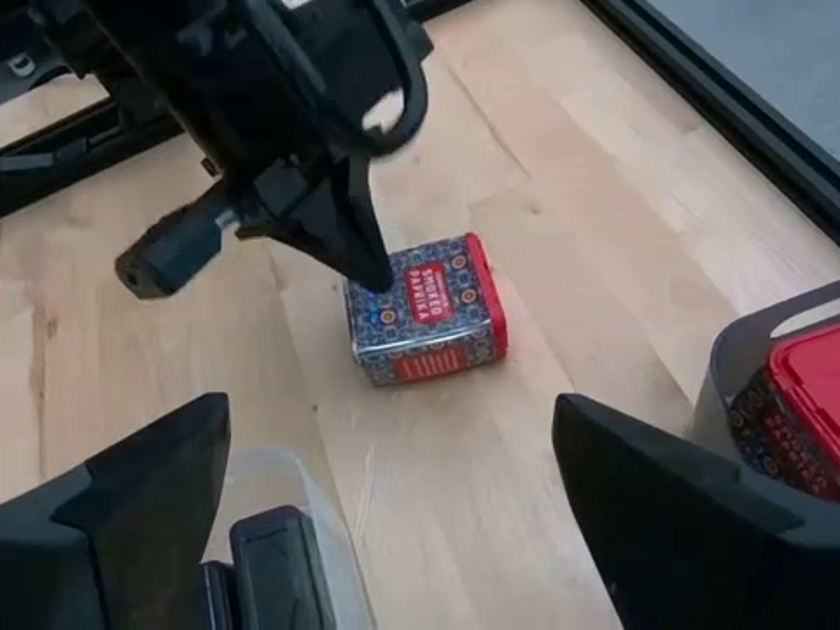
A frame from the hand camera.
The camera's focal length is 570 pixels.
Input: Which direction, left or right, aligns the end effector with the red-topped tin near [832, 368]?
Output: right
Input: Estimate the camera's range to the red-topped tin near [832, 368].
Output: about 197 mm
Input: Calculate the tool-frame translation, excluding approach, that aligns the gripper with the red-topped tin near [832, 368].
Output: right 162 mm, down 31 mm
